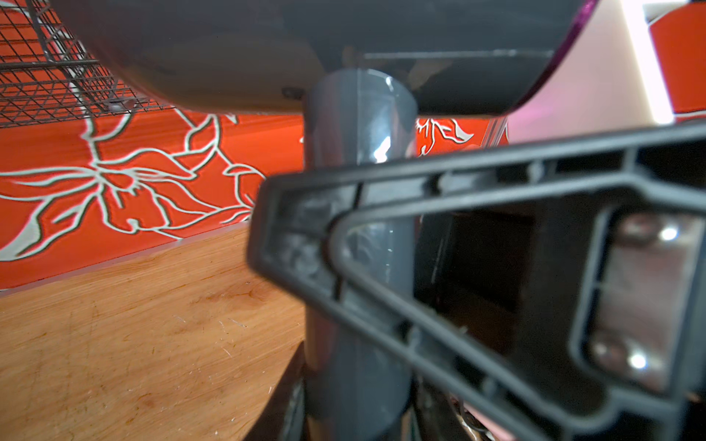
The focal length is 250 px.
Looking through the camera, the spot at <181, 207> is about 436 millimeters away.
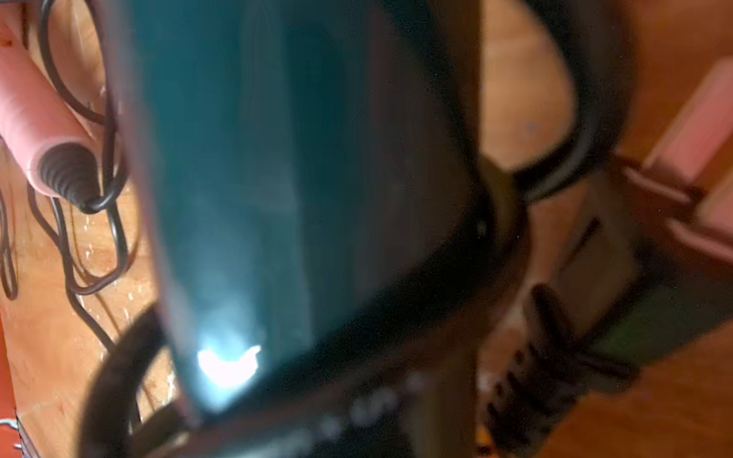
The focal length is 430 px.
Looking through the camera, the spot at <519, 44> is about 80 millimeters away.
